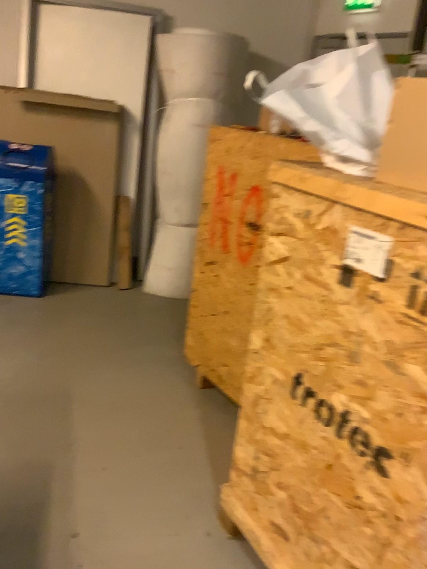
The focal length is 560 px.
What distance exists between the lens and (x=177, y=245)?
14.4 ft

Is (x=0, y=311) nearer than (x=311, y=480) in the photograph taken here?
No

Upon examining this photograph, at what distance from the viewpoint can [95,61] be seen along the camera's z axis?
171 inches

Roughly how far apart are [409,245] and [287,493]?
2.96 ft

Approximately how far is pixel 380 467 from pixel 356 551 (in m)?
0.27

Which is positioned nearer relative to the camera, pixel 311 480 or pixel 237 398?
pixel 311 480

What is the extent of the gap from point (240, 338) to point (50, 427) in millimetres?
977

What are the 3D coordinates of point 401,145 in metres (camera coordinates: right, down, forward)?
(0.45, -0.34, 1.34)

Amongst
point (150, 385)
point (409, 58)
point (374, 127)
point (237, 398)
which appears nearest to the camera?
point (374, 127)

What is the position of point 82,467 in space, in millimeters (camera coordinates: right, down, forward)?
(-550, 766, 2374)

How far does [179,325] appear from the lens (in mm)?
3981

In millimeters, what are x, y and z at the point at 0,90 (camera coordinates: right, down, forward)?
(-1597, -1455, 4217)

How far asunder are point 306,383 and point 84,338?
225 cm

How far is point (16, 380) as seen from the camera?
298 centimetres

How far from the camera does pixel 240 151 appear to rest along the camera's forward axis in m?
2.63

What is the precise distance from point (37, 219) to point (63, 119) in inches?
32.6

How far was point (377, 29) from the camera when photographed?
399 centimetres

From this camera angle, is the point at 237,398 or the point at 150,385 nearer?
the point at 237,398

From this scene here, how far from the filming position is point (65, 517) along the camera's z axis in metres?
2.09

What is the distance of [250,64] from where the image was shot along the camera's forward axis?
4.65 metres

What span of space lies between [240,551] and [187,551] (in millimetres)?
188

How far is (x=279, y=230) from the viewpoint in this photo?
1.72m

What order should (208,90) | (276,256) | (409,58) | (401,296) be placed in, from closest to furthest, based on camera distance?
(401,296) → (276,256) → (409,58) → (208,90)
